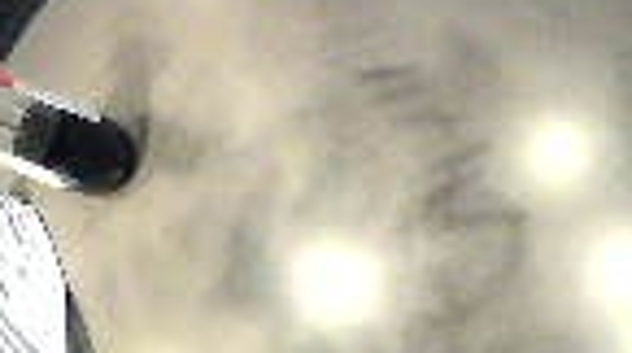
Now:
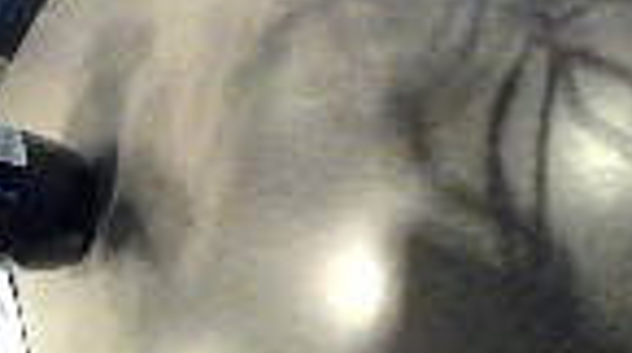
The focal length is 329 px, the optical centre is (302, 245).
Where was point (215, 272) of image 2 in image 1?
[214, 174]
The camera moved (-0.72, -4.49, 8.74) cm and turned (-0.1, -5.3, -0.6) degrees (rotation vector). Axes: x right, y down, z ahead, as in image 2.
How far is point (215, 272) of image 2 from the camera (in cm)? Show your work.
In image 1: (214, 174)
Lens distortion: small
Without the rotation = (214, 174) rotated by (0.1, 5.3, 0.6) degrees = (247, 174)
Disparity in y = 174 - 272 = -98 px
Pixels from centre = 174 - 245 = -71 px
Depth = (focal length × move down - pixels from centre × move ahead) / disparity = (329 × (-4.49) - (-71) × 8.74) / (-98) = (-1477.21 - (-620.54)) / (-98) = -856.67 / (-98) = 8.7 cm
